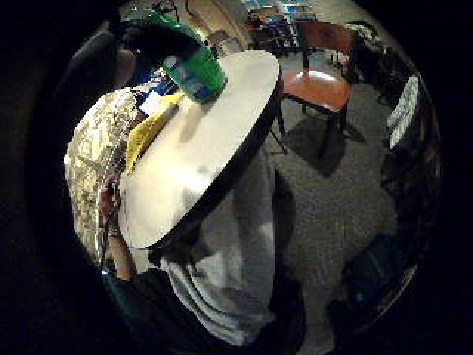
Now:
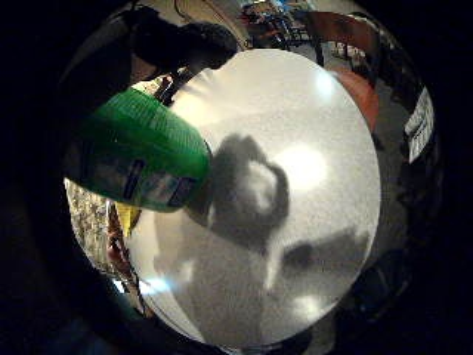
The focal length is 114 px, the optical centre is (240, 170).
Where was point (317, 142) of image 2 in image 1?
[257, 67]
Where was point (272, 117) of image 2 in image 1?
[244, 67]
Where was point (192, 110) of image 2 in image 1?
hidden
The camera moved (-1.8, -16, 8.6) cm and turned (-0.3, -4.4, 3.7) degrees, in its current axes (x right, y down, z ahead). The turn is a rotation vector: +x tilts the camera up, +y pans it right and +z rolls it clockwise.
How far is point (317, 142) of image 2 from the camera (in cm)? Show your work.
In image 1: (257, 67)
Lens distortion: too large to triangulate
Depth ≈ 6.0 cm
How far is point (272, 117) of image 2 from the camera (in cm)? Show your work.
In image 1: (244, 67)
Lens distortion: too large to triangulate
Depth ≈ 8.5 cm
